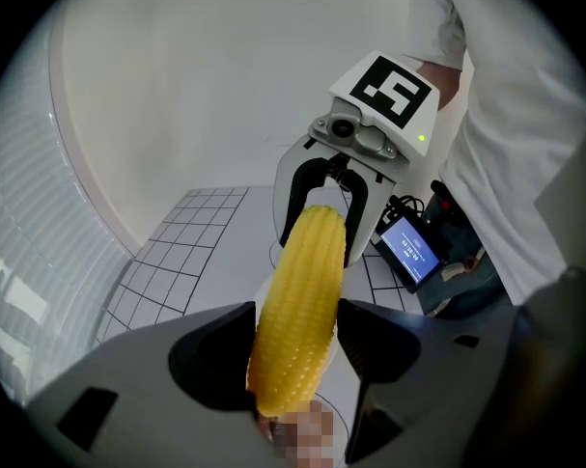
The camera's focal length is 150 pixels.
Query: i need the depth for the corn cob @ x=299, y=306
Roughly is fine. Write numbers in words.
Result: Seven centimetres.
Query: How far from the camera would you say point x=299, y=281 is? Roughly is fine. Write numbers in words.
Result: Eight centimetres.
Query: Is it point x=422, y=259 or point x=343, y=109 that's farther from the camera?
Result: Point x=422, y=259.
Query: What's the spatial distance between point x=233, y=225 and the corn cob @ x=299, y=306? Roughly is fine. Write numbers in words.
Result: Thirty centimetres.
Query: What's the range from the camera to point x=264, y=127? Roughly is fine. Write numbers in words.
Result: Thirty-three centimetres.
